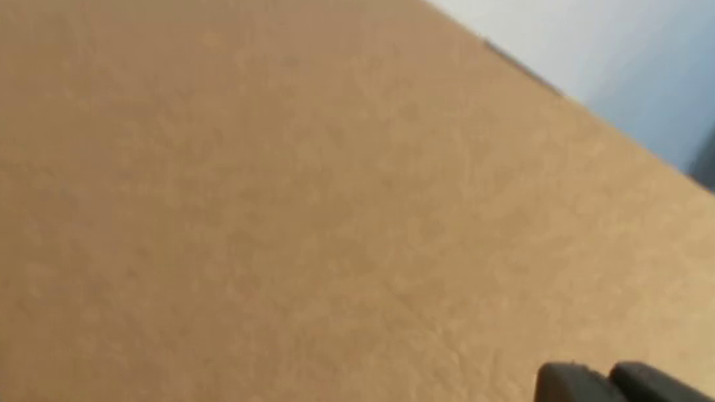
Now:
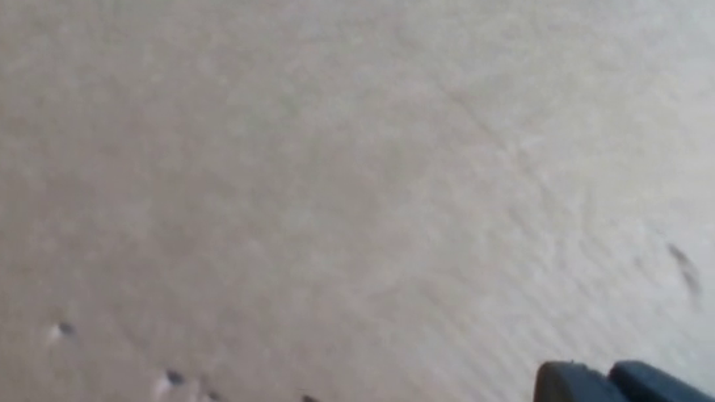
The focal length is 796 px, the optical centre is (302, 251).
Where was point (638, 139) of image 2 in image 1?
[536, 320]
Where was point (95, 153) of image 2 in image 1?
[160, 347]
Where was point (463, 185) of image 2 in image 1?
[402, 357]
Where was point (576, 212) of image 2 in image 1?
[484, 372]
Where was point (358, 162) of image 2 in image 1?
[329, 344]
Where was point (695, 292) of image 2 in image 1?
out of view
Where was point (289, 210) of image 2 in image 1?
[281, 377]
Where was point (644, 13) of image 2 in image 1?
[551, 229]
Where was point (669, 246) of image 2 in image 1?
hidden
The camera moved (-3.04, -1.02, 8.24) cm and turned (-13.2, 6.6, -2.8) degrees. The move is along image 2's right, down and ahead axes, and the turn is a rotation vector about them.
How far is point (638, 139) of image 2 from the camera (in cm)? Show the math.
Same point in image 1: (536, 320)
Lens distortion: small
With the camera's turn undone = (536, 320) rotated by (13.2, -6.6, 2.8) degrees = (441, 145)
Disparity in x = 441 - 638 = -197 px
Pixels from centre = 441 - 302 = 139 px
Depth = (focal length * move right - pixels from centre * move ahead) / disparity = (796 * (-3.04) - 139 * 8.24) / (-197) = (-2419.84 - 1145.36) / (-197) = -3565.2 / (-197) = 18.1 cm
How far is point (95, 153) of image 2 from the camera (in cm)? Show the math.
Same point in image 1: (160, 347)
Lens distortion: small
With the camera's turn undone = (160, 347) rotated by (13.2, -6.6, 2.8) degrees = (63, 153)
Disparity in x = 63 - 95 = -32 px
Pixels from centre = 63 - 302 = -239 px
Depth = (focal length * move right - pixels from centre * move ahead) / disparity = (796 * (-3.04) - (-239) * 8.24) / (-32) = (-2419.84 - (-1969.36)) / (-32) = -450.48 / (-32) = 14.1 cm
